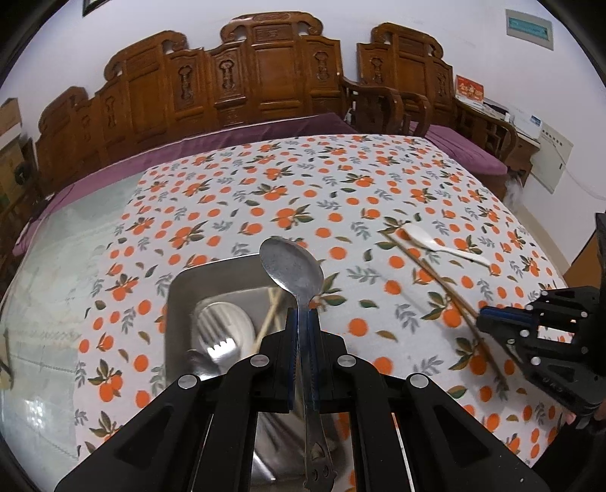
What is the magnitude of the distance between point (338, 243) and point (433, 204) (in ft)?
0.710

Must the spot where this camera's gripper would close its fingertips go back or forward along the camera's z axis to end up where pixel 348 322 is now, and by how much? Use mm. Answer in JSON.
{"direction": "forward", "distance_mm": 102}

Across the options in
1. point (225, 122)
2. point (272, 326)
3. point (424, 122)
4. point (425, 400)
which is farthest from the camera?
point (225, 122)

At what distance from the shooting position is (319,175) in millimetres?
426

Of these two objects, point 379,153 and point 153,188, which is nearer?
point 153,188

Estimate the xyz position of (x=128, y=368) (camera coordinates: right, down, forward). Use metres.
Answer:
(-0.199, 0.127, 0.188)

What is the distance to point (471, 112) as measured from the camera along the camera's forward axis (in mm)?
935

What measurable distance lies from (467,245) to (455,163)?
14.04 inches

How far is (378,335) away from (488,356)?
5.76 inches

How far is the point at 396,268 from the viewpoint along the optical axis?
0.908 ft

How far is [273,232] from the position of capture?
323 millimetres

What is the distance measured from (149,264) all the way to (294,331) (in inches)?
11.41

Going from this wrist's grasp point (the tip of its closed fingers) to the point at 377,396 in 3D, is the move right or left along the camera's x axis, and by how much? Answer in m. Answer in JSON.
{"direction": "right", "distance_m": 0.024}

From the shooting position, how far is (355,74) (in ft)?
3.279

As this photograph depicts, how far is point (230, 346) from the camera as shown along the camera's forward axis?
19.9 centimetres

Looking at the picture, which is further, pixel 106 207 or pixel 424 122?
pixel 424 122

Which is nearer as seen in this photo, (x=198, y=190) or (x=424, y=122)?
(x=198, y=190)

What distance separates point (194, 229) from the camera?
0.332 metres

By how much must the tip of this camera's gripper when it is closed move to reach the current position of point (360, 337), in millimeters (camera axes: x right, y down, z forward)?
(59, 46, 91)

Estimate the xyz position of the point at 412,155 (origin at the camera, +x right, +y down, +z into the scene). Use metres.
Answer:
(0.285, -0.264, 0.513)

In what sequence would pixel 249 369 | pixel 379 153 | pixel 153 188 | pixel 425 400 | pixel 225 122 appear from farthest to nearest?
pixel 225 122
pixel 379 153
pixel 153 188
pixel 249 369
pixel 425 400

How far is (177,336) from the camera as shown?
185 mm

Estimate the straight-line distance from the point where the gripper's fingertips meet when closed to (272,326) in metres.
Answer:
0.088

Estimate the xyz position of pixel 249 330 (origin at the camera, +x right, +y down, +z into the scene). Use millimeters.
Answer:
(-49, 67, 203)

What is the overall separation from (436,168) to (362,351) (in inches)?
18.88

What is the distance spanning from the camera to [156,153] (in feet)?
2.881

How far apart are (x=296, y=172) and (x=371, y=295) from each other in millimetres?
290
